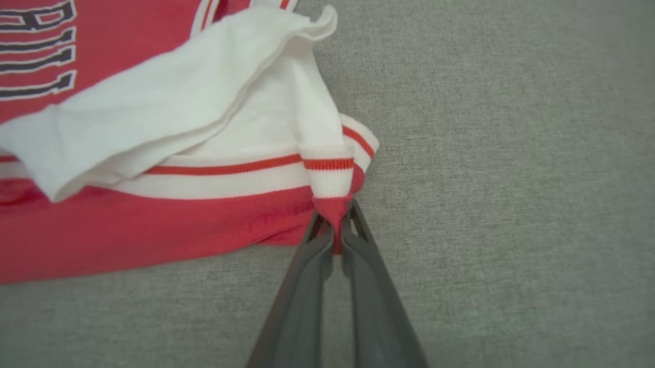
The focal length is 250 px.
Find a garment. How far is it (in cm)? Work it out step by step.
Position in the image: (187, 160)
Edge pixels: (165, 53), (195, 257)
Size in the image = √((195 − 165)² + (257 − 53)²) = 206 px
Actual size ≈ 8.4 cm
Distance = focal length × actual size / size in the image = 250 × 8.4 / 206 = 10.2 cm
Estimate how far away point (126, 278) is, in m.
0.100
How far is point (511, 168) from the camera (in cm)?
12.0
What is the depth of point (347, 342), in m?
0.096
